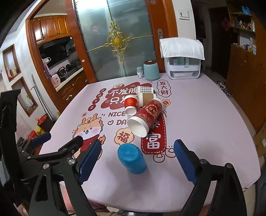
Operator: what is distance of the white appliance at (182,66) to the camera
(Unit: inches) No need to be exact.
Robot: The white appliance at (182,66) sits 23 in from the camera.
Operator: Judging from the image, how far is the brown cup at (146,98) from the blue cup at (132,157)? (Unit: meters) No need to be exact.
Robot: The straight-line distance between the brown cup at (146,98) and the blue cup at (132,157) is 0.31 m.
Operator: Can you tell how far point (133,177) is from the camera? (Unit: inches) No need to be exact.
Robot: The camera sees point (133,177) at a depth of 11 in.
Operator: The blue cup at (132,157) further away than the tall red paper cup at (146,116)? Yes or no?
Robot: no
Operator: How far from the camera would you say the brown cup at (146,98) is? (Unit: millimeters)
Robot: The brown cup at (146,98) has a depth from the camera of 478 mm.
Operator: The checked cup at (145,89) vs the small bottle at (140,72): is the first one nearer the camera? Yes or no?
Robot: yes
